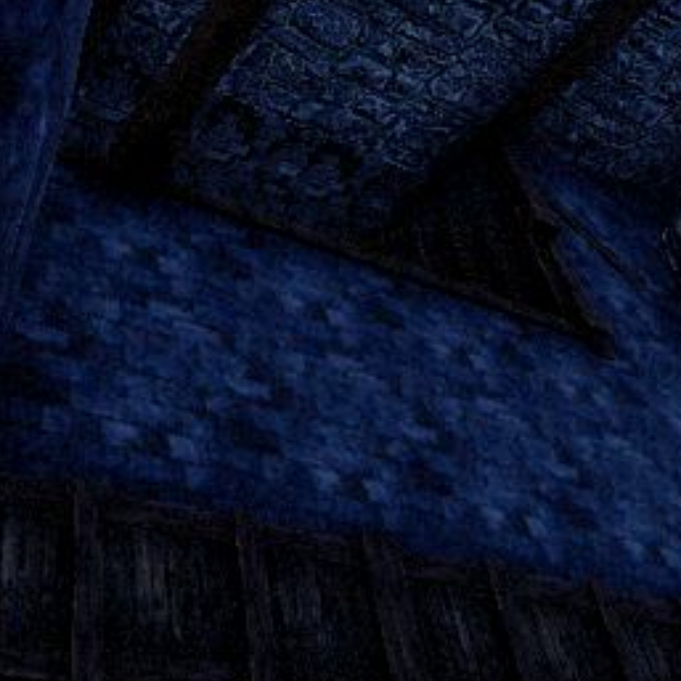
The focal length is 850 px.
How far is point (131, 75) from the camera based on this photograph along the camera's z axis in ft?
30.5

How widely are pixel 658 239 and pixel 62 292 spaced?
892 cm

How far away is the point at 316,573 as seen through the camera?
208 inches

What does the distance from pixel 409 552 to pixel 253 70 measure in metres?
6.05

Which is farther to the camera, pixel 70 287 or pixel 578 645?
pixel 578 645

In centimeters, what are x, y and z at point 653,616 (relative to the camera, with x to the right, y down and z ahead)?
(217, 200, 707)

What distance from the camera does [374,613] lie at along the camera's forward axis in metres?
5.33

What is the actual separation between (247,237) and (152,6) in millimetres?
3555

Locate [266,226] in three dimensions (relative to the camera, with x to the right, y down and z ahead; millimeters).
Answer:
(-650, -940, 6931)

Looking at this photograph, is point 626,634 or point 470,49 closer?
point 626,634

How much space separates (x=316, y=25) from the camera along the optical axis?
30.7 ft

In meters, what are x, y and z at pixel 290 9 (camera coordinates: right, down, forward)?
(-0.59, -3.60, 9.11)

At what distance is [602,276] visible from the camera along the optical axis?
10.3 metres

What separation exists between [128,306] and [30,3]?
9.34 ft

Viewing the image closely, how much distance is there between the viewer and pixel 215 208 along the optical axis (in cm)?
665

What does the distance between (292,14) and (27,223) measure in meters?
6.23

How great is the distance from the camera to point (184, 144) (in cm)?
592

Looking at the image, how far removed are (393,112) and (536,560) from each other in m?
5.91

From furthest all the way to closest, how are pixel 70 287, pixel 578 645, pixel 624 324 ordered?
pixel 624 324 > pixel 578 645 > pixel 70 287

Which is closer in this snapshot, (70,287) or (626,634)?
(70,287)

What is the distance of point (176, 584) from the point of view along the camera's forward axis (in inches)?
181

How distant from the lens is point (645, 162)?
1219 cm

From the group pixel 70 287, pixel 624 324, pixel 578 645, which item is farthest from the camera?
pixel 624 324
